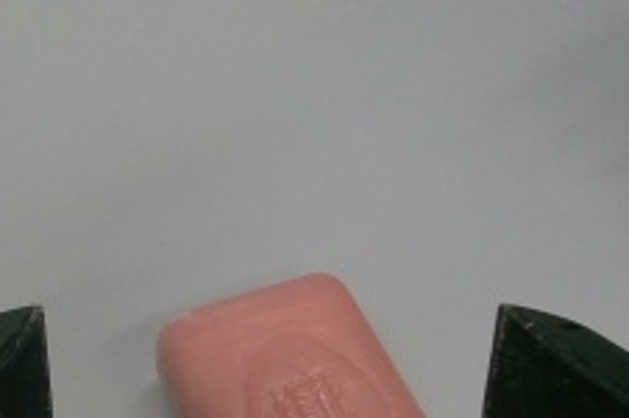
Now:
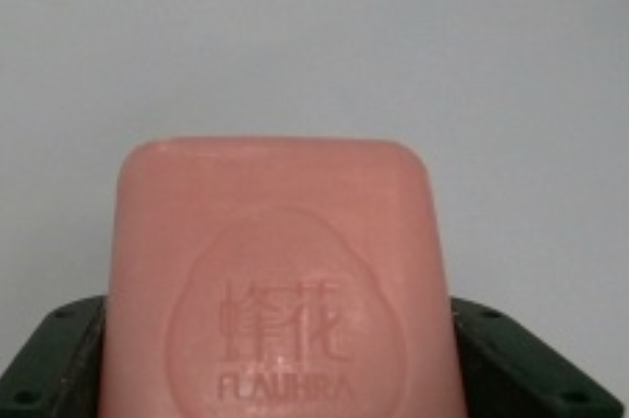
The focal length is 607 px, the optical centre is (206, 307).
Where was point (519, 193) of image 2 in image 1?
[424, 276]
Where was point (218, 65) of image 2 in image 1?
[148, 169]
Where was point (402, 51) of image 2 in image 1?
[315, 151]
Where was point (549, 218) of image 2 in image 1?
[452, 298]
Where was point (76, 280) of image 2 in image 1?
hidden
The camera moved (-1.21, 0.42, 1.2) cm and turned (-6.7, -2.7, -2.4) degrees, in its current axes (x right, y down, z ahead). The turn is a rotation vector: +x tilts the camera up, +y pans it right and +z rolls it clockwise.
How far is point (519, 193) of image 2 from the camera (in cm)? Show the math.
Same point in image 1: (424, 276)
Lens distortion: small
Corrected for the turn = (424, 276) rotated by (6.7, 2.7, 2.4) degrees = (462, 213)
Disparity in x = 462 − 519 = -57 px
Pixels from centre = 462 − 206 = 256 px
Depth = (focal length × move right − pixels from centre × move ahead) / disparity = (607 × (-1.21) − 256 × 1.2) / (-57) = (-734.47 − 307.2) / (-57) = -1041.67 / (-57) = 18.3 cm
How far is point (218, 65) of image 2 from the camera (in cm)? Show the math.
Same point in image 1: (148, 169)
Lens distortion: small
Corrected for the turn = (148, 169) rotated by (6.7, 2.7, 2.4) degrees = (183, 91)
Disparity in x = 183 − 218 = -35 px
Pixels from centre = 183 − 206 = -23 px
Depth = (focal length × move right − pixels from centre × move ahead) / disparity = (607 × (-1.21) − (-23) × 1.2) / (-35) = (-734.47 − (-27.6)) / (-35) = -706.87 / (-35) = 20.2 cm
